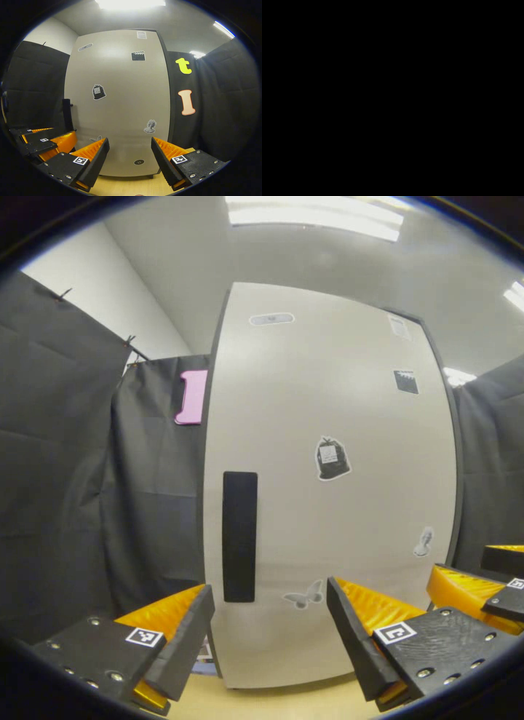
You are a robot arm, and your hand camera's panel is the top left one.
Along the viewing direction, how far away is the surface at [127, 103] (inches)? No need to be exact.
about 9 inches
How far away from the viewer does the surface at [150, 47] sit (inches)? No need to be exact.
about 10 inches
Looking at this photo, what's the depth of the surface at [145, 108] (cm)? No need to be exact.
about 24 centimeters
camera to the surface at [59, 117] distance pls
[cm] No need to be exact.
about 47 centimeters
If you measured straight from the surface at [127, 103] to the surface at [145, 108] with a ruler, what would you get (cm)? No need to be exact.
about 5 centimeters
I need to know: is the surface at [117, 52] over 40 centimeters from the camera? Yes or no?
no
